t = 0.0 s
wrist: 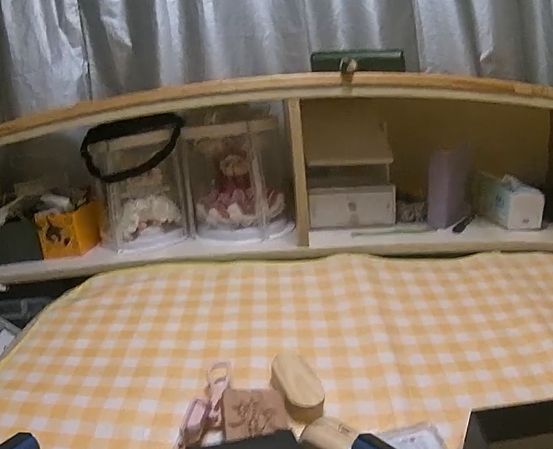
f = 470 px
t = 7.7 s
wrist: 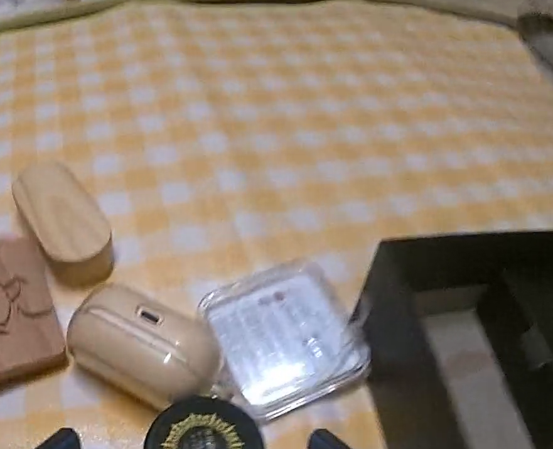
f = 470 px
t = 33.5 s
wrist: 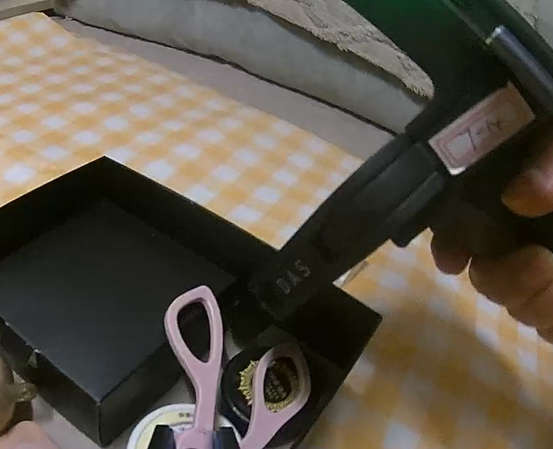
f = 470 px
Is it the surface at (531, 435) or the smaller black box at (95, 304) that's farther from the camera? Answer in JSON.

{"value": "surface at (531, 435)"}

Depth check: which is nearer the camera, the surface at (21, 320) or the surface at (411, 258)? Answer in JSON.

{"value": "surface at (21, 320)"}

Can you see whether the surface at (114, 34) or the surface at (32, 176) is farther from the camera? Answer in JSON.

{"value": "surface at (114, 34)"}

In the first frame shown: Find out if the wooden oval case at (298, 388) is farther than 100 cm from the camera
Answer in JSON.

{"value": false}

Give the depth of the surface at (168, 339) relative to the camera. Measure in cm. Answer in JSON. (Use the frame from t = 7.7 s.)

{"value_cm": 19.6}

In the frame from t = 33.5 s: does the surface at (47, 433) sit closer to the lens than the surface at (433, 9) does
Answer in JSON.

{"value": false}

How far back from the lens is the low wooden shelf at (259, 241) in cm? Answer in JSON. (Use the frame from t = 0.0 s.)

{"value_cm": 81.6}

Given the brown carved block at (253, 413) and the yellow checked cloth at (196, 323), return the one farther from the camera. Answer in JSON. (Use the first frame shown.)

{"value": "yellow checked cloth"}

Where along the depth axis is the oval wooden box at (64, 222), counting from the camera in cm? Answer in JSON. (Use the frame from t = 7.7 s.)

{"value_cm": 24.3}

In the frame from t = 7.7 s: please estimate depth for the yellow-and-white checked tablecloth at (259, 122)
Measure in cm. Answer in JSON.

{"value_cm": 37.0}

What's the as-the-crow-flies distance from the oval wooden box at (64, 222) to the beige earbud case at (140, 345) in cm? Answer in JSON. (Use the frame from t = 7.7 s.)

{"value_cm": 9.5}

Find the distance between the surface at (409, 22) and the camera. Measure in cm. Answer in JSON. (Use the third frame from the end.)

{"value_cm": 106.3}

